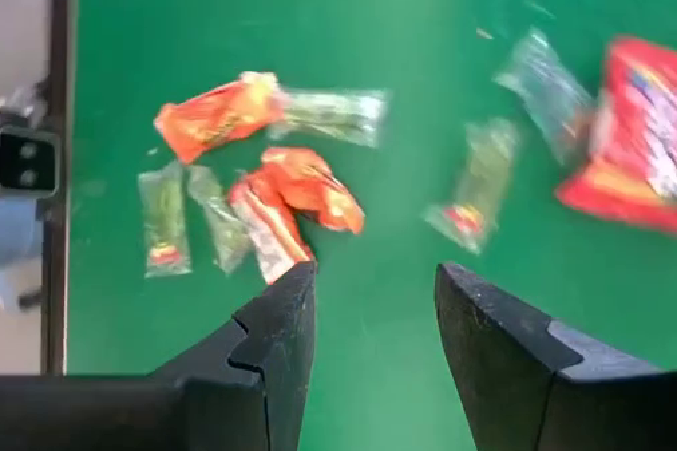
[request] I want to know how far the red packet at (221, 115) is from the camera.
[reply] I'd say 280 millimetres.
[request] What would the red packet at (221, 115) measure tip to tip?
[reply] close to 80 millimetres
